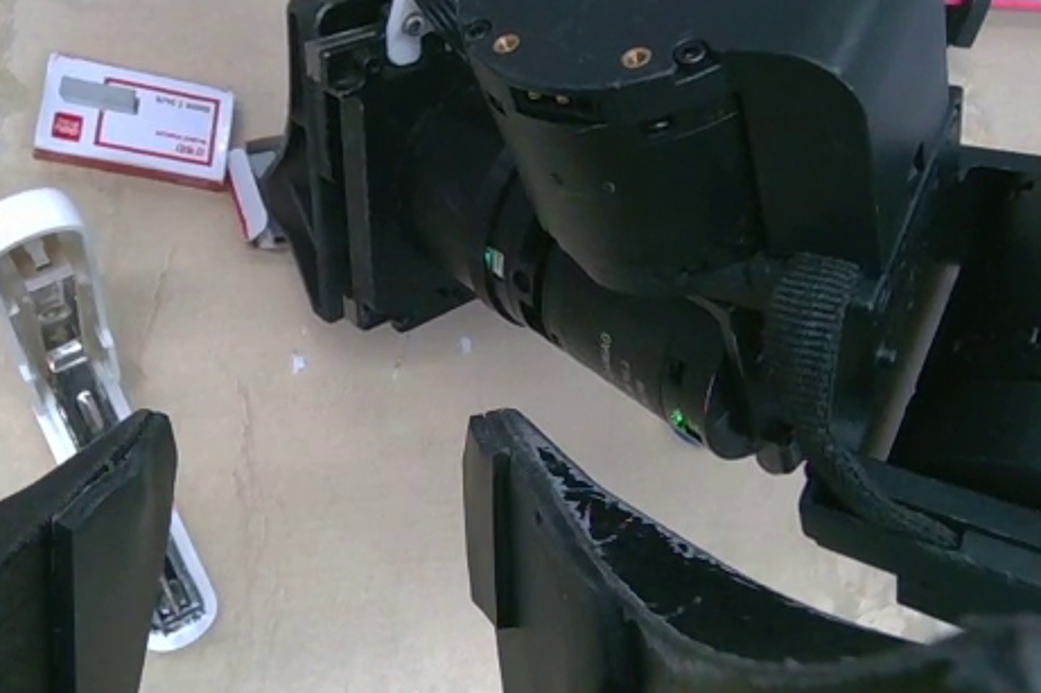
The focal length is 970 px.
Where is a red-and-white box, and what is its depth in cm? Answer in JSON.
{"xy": [132, 123], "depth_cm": 35.4}
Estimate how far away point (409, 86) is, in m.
0.24
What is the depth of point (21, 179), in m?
0.35
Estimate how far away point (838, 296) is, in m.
0.15
